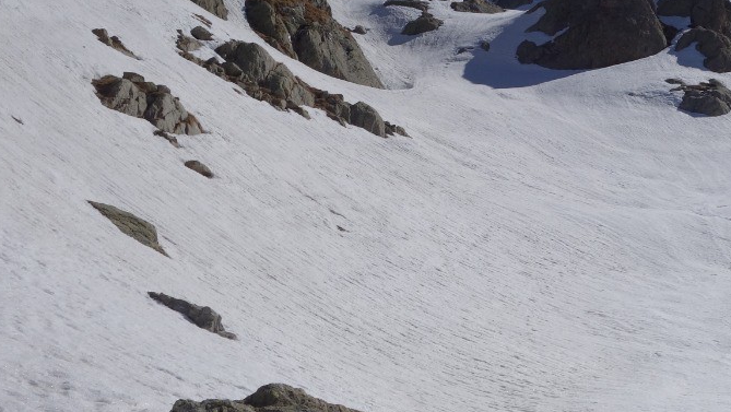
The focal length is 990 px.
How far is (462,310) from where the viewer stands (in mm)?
23251

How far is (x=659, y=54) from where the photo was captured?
72.2 metres

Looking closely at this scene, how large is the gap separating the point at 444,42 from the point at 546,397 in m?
60.8

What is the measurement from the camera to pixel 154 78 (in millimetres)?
31277

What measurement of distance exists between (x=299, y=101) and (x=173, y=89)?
897 cm

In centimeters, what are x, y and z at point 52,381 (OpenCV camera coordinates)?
(-330, 185, 1153)

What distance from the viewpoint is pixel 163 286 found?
1696 cm

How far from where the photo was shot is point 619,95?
64.6 meters

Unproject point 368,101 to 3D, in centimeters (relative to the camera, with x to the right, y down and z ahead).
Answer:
(24, -532, 4994)

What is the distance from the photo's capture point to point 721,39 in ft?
231

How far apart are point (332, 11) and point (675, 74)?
27228 mm

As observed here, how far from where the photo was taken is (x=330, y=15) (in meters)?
67.7

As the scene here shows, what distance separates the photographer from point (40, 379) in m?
11.5

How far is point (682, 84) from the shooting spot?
6484 cm

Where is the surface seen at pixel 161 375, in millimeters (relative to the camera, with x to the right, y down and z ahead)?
(-2419, 2018, 12802)
